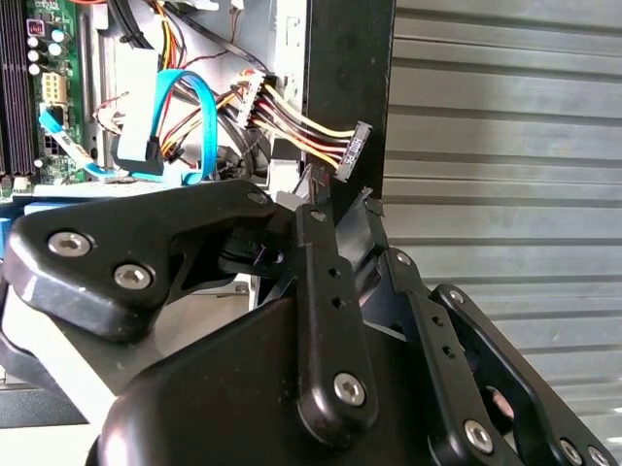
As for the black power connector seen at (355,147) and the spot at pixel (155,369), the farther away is the black power connector seen at (355,147).
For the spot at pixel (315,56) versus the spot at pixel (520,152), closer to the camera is the spot at pixel (315,56).
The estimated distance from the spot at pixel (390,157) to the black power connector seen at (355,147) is 0.209 m.
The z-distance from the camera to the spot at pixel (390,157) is 0.349 m.
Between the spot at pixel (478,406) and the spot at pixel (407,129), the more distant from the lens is the spot at pixel (407,129).
